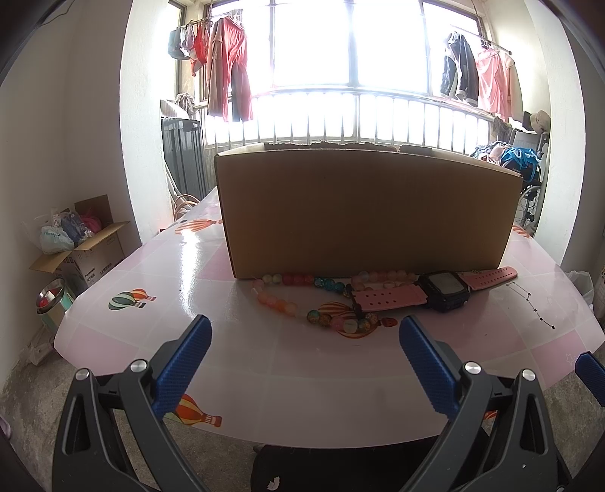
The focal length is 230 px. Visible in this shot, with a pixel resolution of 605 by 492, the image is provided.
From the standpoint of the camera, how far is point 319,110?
5.893 feet

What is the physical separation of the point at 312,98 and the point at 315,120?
21.6cm

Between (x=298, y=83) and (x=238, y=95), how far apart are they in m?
0.655

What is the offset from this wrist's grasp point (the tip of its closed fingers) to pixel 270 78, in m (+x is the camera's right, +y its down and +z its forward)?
(-0.313, -1.808, 1.716)

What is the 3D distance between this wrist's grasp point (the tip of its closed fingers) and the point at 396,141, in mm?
2166

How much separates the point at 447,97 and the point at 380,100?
0.637m

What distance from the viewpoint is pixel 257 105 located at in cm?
184.2

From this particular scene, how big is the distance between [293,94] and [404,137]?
3.543ft

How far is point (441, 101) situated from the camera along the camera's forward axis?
1497 mm

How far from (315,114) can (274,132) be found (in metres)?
0.420

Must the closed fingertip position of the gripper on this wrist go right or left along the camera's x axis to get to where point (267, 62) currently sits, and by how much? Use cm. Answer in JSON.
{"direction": "left", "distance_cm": 35.6}

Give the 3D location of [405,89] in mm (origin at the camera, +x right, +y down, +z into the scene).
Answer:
(963, -1537, 1612)

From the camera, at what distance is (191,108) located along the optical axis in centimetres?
177.9

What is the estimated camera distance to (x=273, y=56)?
170.6cm

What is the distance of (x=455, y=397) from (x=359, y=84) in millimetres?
2436

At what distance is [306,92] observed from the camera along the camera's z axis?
1.715m

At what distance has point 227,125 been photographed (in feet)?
6.522

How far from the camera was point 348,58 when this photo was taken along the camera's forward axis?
162.9cm

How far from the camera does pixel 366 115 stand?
174.6 cm

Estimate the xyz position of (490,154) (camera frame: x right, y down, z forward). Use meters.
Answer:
(1.287, -0.681, 1.081)

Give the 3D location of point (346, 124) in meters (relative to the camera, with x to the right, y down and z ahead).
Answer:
(0.398, -1.164, 1.821)
